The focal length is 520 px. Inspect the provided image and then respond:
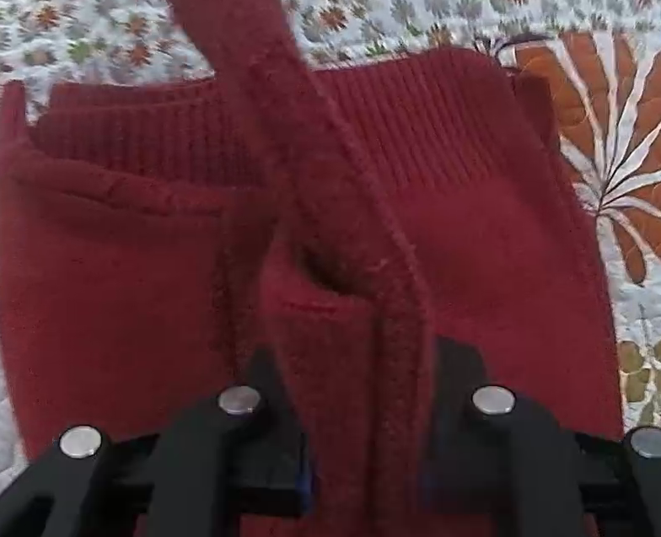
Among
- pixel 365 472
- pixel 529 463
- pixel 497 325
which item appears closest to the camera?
pixel 529 463

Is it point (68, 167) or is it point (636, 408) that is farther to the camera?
point (636, 408)

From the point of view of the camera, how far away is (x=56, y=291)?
193 millimetres

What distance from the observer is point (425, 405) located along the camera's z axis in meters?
0.086

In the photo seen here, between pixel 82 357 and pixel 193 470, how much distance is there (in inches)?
5.69

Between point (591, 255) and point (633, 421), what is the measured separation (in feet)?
0.372

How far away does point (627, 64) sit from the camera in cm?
24.6

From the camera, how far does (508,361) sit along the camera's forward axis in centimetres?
23.6

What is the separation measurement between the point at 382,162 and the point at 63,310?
6.16 inches

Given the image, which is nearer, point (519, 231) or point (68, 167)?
point (68, 167)

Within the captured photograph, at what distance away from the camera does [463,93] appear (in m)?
0.238

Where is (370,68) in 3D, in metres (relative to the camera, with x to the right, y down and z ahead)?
(0.019, -0.097, 0.238)

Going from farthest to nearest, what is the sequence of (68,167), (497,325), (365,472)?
(497,325) > (68,167) > (365,472)

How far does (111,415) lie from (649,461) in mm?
190

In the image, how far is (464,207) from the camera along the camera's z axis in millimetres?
237

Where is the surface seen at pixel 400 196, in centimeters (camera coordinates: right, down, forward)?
(3.2, -3.3, 23.5)

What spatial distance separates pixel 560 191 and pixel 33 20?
289mm

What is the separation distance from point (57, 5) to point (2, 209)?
109 mm

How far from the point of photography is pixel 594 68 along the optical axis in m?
0.244

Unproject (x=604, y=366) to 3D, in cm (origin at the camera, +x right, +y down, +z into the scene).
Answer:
(14.2, 5.7, 24.4)

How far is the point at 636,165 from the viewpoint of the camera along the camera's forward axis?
249 mm

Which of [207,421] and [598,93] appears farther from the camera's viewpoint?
[598,93]

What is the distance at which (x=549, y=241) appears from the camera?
24.1 cm
